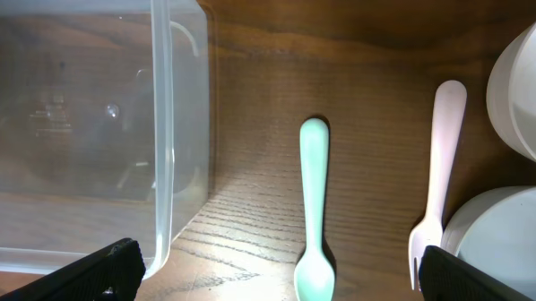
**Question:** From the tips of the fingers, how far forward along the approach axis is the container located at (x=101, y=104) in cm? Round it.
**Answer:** 17 cm

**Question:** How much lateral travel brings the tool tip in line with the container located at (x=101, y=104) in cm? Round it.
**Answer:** left 15 cm

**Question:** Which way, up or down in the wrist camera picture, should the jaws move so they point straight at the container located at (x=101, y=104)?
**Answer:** up

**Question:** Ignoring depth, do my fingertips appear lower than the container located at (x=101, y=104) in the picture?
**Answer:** yes

